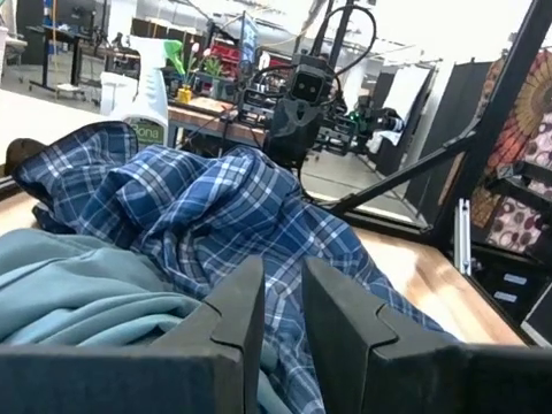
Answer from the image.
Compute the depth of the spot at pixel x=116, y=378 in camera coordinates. around 3.3 centimetres
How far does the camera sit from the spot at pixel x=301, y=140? around 57.1 centimetres
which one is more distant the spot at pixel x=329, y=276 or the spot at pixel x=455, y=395 the spot at pixel x=329, y=276
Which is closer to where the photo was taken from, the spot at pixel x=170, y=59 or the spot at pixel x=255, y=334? the spot at pixel x=255, y=334
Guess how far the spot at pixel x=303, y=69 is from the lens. around 57.2 centimetres
